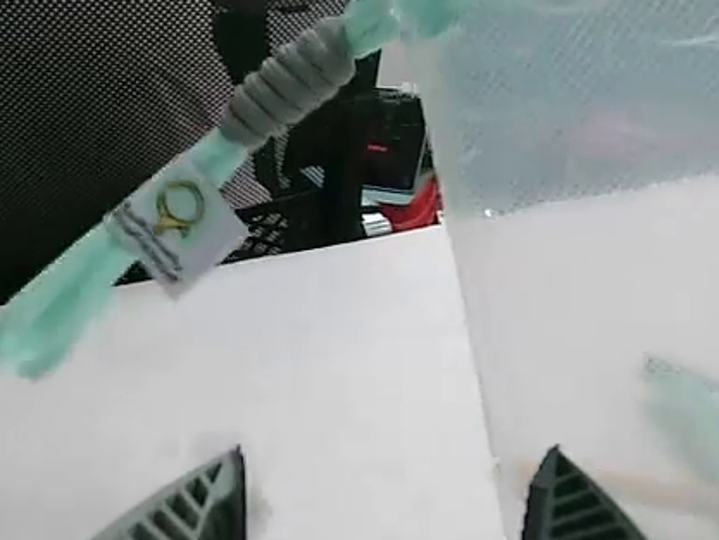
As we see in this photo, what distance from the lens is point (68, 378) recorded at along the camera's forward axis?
38.3 centimetres

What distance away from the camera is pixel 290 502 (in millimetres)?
297

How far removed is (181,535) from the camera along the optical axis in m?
0.10

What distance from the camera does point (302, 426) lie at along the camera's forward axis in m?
0.34
